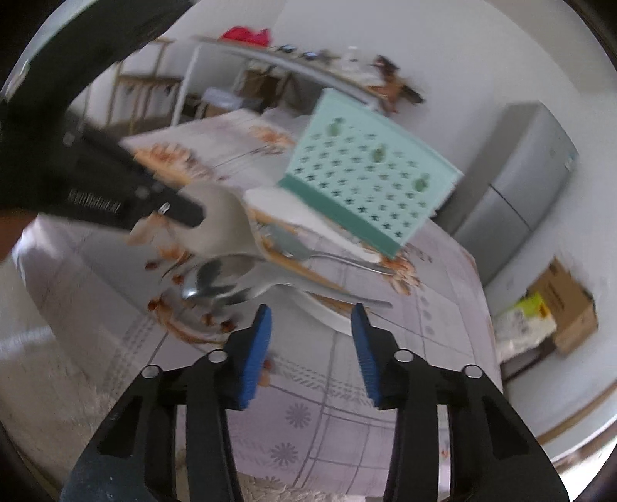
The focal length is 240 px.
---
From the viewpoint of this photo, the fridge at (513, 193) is 122.1 centimetres away.
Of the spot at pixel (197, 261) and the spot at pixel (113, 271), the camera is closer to the spot at pixel (113, 271).
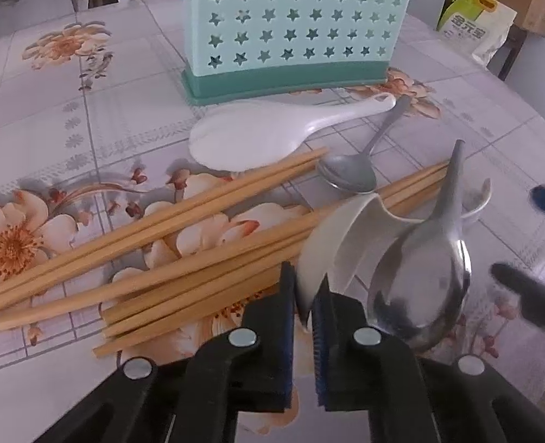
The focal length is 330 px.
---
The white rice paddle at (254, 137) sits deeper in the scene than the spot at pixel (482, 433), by 16.0 centimetres.
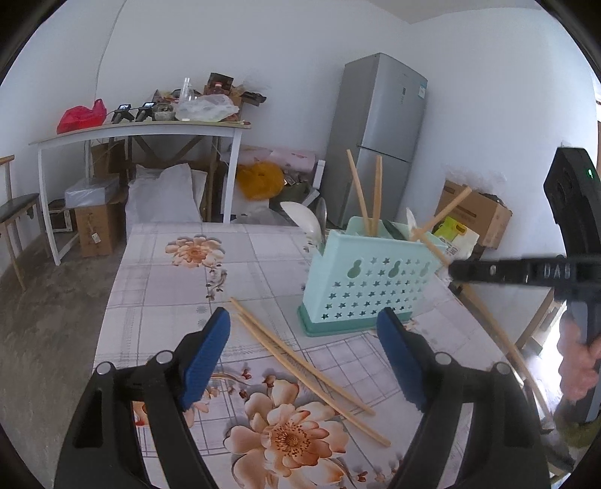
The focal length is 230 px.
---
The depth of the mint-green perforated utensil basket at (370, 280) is 26.0 centimetres.
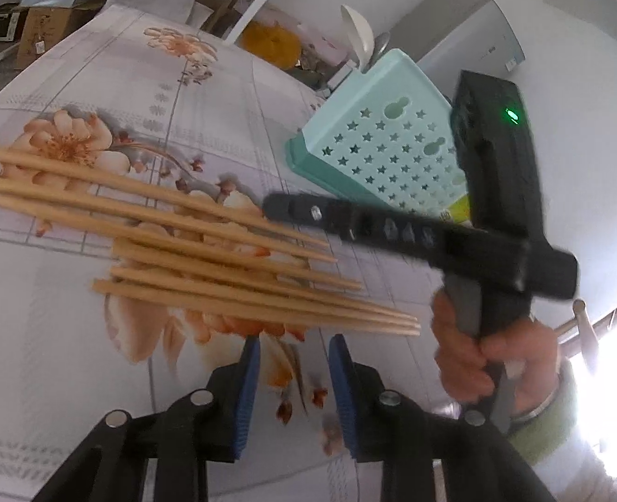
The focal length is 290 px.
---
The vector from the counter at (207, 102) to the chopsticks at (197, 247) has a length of 16.9 centimetres.
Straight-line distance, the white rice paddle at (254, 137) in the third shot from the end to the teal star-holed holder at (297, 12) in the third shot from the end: 9.5 centimetres.
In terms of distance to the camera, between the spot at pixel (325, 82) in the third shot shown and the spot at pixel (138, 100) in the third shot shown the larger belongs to the spot at pixel (325, 82) in the third shot shown.
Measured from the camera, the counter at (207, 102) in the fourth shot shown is 22.6 centimetres away.
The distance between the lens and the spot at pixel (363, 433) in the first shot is 12.5 centimetres.
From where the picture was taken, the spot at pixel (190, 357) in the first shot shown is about 11.7 centimetres away.
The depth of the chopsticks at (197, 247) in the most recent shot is 13.2 centimetres.
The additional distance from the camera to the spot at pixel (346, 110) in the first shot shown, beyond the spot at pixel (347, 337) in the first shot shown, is 4.0 centimetres.
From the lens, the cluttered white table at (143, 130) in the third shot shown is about 65.4 centimetres away.
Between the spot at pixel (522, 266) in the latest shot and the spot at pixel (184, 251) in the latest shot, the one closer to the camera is the spot at pixel (522, 266) in the latest shot.
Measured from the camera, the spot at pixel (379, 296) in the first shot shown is 24.9 centimetres away.
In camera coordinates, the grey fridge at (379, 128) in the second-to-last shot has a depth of 156.0 centimetres.
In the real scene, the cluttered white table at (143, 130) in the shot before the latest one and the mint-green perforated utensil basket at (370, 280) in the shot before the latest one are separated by 95.2 centimetres, point to point.
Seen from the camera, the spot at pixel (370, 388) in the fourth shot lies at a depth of 7.9 centimetres.
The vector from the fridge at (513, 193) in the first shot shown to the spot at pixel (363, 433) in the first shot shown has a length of 185.2 centimetres.
